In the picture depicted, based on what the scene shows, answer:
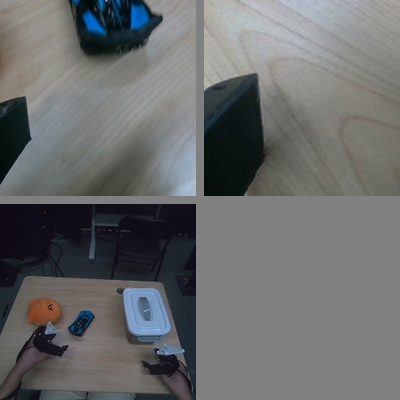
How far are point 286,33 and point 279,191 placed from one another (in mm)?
50

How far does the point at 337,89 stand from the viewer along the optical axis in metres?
0.111

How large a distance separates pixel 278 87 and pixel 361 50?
0.028 meters

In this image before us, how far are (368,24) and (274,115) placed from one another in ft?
0.137

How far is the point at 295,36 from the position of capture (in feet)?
0.398

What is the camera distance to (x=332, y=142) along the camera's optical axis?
10.4 cm

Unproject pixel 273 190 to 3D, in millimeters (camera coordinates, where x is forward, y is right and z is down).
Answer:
(101, -7, 24)

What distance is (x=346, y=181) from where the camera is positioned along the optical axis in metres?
0.099

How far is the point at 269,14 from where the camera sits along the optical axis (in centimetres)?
12.7

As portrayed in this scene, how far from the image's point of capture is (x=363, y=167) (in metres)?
0.099

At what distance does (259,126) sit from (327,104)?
0.084 feet

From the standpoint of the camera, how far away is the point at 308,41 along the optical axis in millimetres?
119

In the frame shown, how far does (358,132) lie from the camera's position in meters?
0.104

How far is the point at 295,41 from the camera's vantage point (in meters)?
0.120

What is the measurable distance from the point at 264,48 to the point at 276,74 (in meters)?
0.010

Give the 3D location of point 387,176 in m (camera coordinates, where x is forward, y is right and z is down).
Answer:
(0.097, 0.023, 0.021)

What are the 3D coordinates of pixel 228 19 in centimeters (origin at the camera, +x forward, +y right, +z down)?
(12.8, -2.4, -2.6)

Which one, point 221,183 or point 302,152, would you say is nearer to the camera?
point 221,183
